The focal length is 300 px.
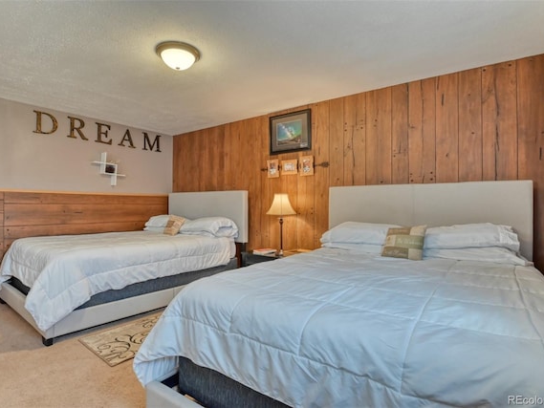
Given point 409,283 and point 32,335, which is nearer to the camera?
point 409,283

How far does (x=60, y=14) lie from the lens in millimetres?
1837

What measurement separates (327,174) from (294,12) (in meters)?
1.86

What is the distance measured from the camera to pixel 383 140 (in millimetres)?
3078

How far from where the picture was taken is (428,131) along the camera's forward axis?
9.32ft

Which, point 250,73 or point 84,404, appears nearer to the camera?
point 84,404

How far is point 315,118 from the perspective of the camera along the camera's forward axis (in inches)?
138

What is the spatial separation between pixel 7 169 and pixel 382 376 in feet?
13.9

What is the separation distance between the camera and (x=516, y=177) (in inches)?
97.4

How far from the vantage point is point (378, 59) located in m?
2.46

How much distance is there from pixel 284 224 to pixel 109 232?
241 centimetres

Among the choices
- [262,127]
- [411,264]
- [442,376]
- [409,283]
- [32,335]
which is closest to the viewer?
[442,376]

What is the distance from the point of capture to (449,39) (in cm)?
218

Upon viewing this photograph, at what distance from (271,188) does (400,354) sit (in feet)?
10.2

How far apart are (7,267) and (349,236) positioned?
3436 mm

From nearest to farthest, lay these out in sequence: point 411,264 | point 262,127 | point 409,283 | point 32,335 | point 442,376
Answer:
point 442,376 → point 409,283 → point 411,264 → point 32,335 → point 262,127

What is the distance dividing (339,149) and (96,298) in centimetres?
278

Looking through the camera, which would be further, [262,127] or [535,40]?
[262,127]

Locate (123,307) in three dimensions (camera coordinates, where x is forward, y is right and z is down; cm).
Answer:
(265, -133, 92)

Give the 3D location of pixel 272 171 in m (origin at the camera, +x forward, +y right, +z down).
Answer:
(3.84, 0.01, -0.42)

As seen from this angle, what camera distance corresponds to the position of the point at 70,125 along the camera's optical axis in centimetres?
383

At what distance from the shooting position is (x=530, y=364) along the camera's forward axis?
771 millimetres

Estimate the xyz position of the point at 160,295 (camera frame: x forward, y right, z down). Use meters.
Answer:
(2.92, -1.10, 0.90)
